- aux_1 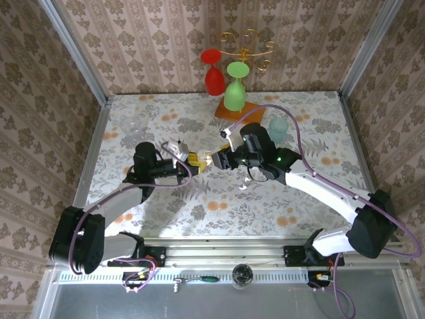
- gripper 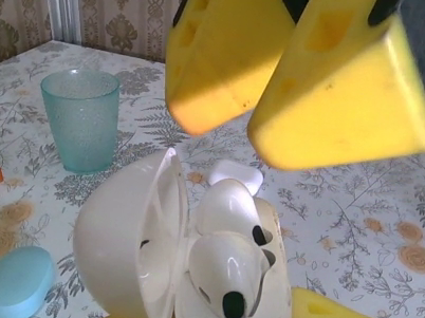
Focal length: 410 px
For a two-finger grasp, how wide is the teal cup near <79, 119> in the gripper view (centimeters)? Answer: 7 cm or so.
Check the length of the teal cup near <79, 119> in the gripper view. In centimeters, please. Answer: Maybe 11 cm.
